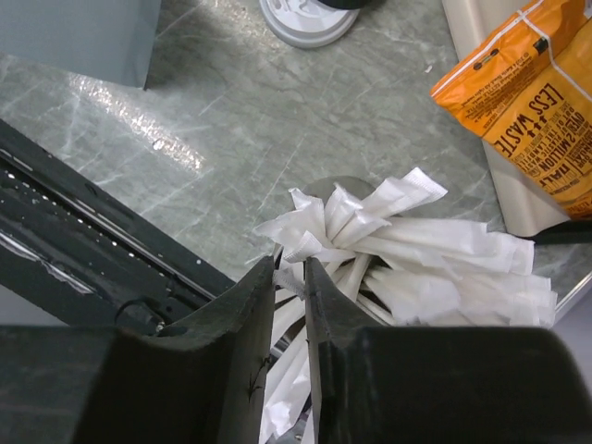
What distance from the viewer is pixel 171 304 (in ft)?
1.278

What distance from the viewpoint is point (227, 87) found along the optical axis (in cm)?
33.9

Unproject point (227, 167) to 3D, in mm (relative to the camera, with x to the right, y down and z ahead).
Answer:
(-74, -51, 356)

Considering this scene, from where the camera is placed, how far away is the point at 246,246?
1.228 ft

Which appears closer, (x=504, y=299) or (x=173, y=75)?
(x=504, y=299)

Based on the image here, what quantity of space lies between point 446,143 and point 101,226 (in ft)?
1.168

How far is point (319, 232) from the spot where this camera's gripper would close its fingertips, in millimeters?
27

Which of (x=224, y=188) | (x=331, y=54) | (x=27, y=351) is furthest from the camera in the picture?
(x=224, y=188)

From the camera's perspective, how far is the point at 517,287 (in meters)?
0.142

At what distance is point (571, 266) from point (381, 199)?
1.078ft

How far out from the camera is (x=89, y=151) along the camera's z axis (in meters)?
0.358

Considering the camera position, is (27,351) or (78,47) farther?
(78,47)

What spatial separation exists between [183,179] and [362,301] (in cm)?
24.9

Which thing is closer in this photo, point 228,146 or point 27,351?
point 27,351

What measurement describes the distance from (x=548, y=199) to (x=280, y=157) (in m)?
0.244

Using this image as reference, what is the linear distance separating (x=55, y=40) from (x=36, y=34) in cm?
1.5

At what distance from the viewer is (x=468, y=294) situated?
0.144 metres

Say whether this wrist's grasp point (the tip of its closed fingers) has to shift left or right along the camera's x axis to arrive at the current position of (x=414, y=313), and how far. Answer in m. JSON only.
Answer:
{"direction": "right", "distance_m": 0.048}

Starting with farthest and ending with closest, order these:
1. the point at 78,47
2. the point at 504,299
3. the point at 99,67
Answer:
the point at 99,67
the point at 78,47
the point at 504,299

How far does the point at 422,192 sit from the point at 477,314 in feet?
0.176

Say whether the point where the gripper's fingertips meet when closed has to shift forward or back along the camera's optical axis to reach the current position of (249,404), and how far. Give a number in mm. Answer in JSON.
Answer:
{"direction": "back", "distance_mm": 60}

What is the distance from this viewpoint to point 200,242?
37.5 cm

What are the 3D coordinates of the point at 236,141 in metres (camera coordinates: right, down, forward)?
(-0.064, -0.075, 0.350)

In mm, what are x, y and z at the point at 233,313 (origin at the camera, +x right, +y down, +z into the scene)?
(-17, 23, 89)

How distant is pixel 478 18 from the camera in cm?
29.1

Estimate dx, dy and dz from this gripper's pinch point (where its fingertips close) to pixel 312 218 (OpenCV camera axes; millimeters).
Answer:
(9, -19, 19)

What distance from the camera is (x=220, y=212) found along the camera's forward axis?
0.367 m
